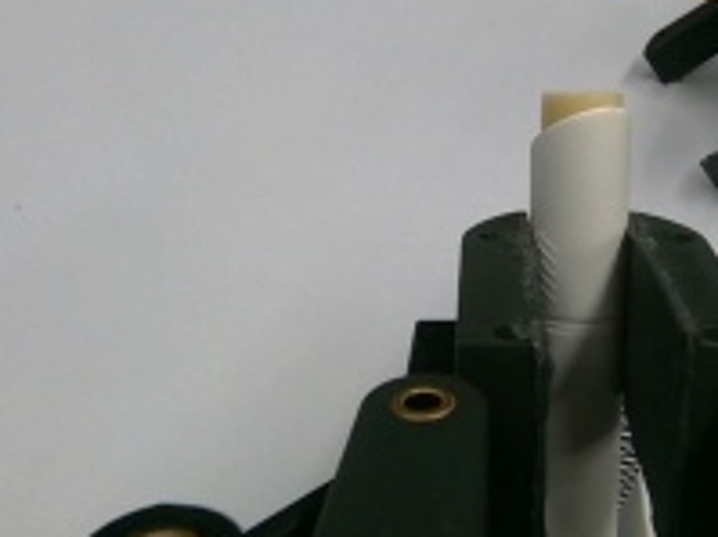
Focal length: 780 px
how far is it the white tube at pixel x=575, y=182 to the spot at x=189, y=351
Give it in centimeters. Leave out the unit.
16.7

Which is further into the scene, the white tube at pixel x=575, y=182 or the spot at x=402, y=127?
spot at x=402, y=127

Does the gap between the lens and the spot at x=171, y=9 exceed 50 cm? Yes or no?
no

